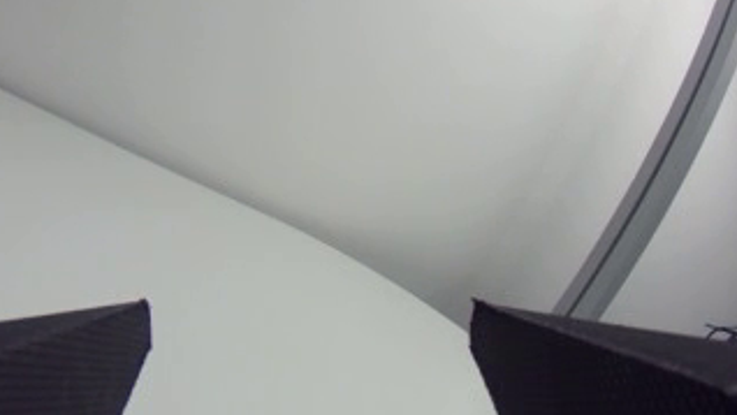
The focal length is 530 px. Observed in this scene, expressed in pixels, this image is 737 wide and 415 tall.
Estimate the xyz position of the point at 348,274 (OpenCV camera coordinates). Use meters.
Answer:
(-0.028, 0.097, 0.754)

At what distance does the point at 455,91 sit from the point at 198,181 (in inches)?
16.75

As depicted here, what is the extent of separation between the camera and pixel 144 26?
683 mm

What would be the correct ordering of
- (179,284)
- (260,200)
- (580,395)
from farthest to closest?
(260,200) → (179,284) → (580,395)

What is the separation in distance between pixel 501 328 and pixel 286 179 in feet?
2.387

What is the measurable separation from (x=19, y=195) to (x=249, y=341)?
0.275 metres

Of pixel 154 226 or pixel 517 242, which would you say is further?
pixel 517 242

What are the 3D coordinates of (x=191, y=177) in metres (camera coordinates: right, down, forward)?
(-0.272, -0.045, 0.779)

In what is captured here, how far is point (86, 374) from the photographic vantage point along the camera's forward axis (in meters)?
0.078

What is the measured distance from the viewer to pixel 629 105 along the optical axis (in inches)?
34.63

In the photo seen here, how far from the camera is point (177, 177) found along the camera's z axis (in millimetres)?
743

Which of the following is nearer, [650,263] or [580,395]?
[580,395]

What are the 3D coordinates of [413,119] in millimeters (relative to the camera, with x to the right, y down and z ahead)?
(71, -136, 813)

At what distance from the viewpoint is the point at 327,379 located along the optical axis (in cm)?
47.6

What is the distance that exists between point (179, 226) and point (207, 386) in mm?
271

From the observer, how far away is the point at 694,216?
957 mm

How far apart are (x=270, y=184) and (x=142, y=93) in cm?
24.1

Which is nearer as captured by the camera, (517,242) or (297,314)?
(297,314)

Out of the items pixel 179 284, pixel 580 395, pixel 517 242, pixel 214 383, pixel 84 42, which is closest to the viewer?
pixel 580 395

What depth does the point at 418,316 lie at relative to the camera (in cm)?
74.4

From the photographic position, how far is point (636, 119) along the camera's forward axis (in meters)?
0.893

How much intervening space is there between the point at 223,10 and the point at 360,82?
22.9cm

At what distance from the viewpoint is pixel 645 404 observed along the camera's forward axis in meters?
0.059
